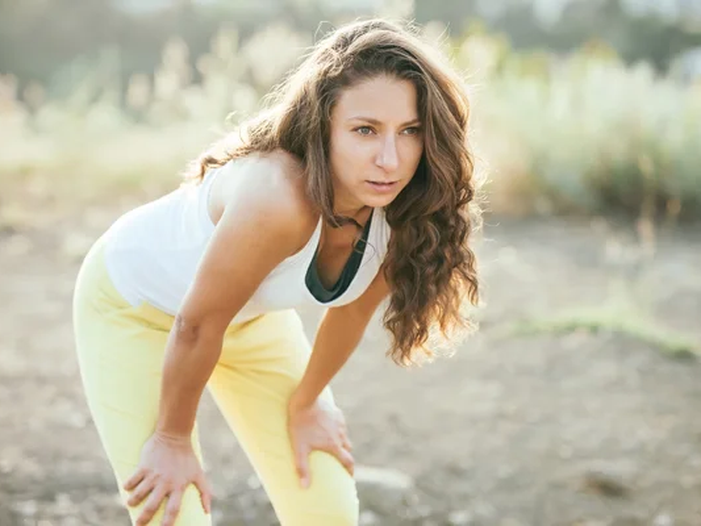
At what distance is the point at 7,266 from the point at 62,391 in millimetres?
2020

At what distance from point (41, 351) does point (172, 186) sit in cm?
299

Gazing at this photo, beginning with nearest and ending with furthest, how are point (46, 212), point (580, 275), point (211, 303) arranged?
point (211, 303) → point (580, 275) → point (46, 212)

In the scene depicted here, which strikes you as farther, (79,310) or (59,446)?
(59,446)

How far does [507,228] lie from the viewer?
6.75 meters

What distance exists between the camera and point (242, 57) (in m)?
7.70

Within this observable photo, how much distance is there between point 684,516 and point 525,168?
13.9 ft

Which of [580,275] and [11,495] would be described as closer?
[11,495]

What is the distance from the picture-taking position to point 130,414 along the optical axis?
2.04 m

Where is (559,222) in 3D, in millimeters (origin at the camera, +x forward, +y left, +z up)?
(6890, -1528, 293)

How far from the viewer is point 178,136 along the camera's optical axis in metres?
7.76

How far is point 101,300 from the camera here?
219cm

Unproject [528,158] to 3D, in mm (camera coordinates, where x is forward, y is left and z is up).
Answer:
(7100, -1337, 787)

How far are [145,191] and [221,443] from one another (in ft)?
13.3

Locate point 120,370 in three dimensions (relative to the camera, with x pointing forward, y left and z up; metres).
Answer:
(2.09, 0.51, -0.24)

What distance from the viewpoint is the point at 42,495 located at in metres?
3.11

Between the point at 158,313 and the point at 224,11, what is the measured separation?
11.4 meters

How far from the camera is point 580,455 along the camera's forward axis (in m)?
3.56

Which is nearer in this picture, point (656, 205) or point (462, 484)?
point (462, 484)

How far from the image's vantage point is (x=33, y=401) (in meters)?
3.94

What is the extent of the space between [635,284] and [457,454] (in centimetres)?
233

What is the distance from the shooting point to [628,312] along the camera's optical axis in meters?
4.73

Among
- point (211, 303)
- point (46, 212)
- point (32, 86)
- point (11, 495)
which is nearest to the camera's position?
point (211, 303)
